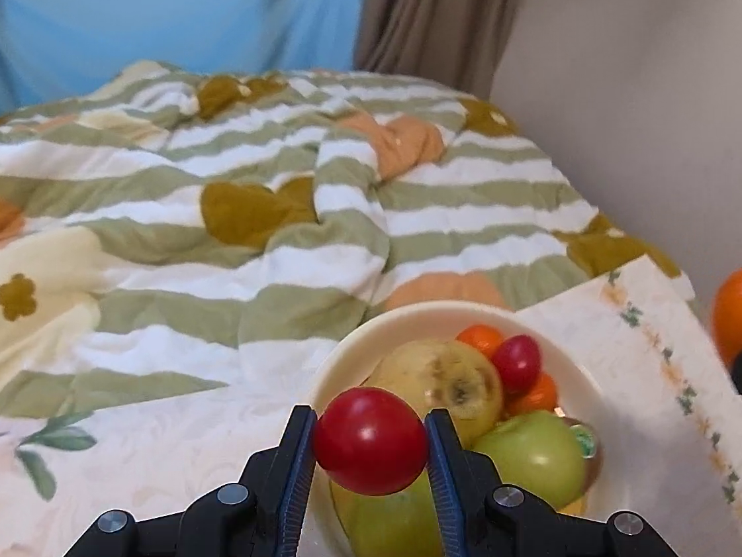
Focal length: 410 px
Question: Does the small red tomato measure wider than 60mm across?
Answer: No

Question: Is the green-striped flowered quilt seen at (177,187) or is the floral cloth the farther one from the camera? Reply in plain English.
Answer: The green-striped flowered quilt sits farther back.

Question: At what distance from the camera does the small red tomato appear? Roughly is fine. Reply in plain English.
Answer: About 104mm.

Question: Between the cream bowl and the yellowish apple, which is further from where the shot was taken? Reply in plain English.
Answer: That's the cream bowl.

